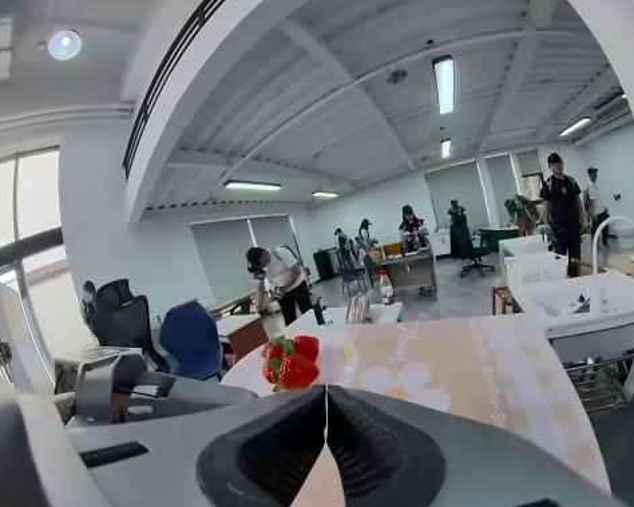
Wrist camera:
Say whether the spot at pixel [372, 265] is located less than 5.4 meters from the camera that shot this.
Yes
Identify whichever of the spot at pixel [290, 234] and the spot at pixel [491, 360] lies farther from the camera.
The spot at pixel [290, 234]
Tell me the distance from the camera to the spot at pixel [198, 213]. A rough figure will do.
About 4.0 meters
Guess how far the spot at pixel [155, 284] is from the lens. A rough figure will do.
About 3.1 meters
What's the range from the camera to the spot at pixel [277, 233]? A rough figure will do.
About 5.0 meters
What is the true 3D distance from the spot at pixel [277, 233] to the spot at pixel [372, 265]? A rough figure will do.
About 2.5 meters
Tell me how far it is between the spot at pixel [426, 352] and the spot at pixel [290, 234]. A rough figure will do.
About 5.0 meters
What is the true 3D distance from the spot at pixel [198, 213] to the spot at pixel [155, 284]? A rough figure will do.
About 1.7 meters
